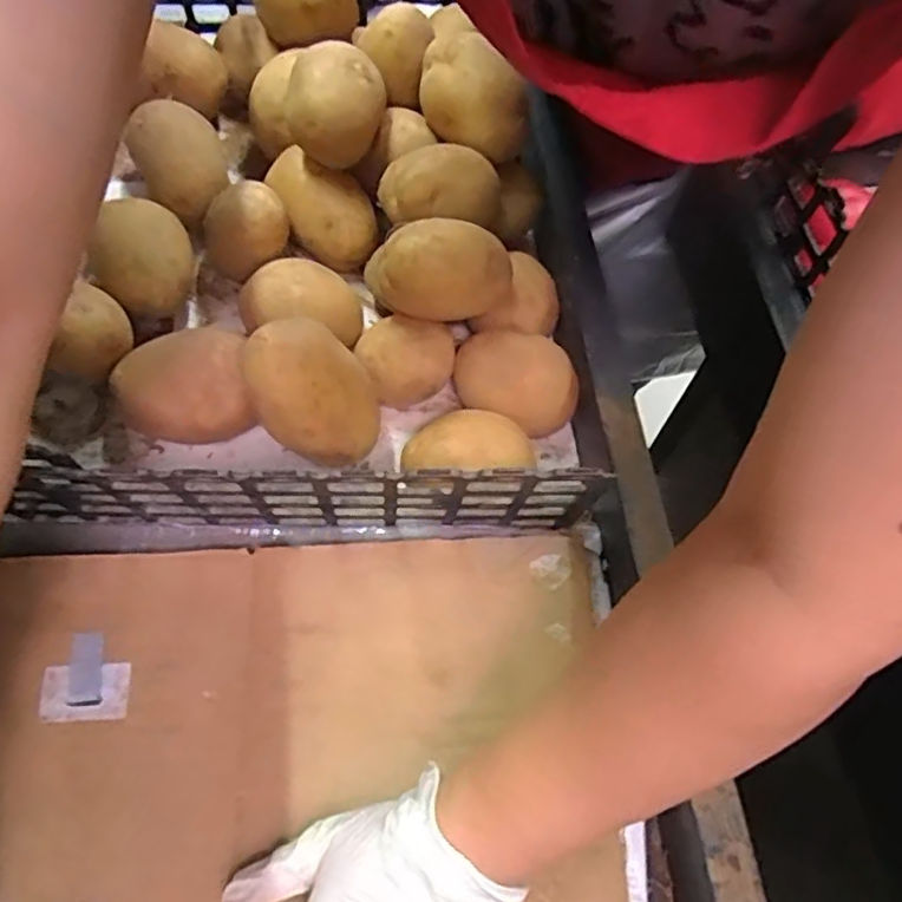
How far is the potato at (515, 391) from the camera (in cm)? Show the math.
Opposite edges: (453, 383), (578, 383)
Actual size ≈ 8.5 cm
Size in the image = 578 − 453 = 125 px
Focal length ≈ 700 px
Distance = focal length × actual size ÷ size in the image = 700 × 8.5 ÷ 125 = 47.6 cm
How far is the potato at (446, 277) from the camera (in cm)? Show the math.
Opposite edges: (364, 271), (512, 270)
Actual size ≈ 9.5 cm
Size in the image = √((512 − 364)² + (271 − 270)²) = 148 px
Distance = focal length × actual size ÷ size in the image = 700 × 9.5 ÷ 148 = 44.9 cm
